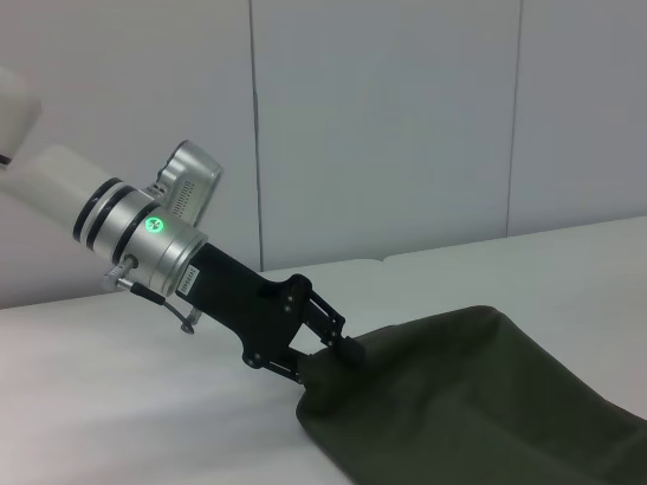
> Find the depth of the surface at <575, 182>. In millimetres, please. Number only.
1092
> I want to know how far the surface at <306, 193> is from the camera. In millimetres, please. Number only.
931
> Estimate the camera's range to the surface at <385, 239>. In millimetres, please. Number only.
995
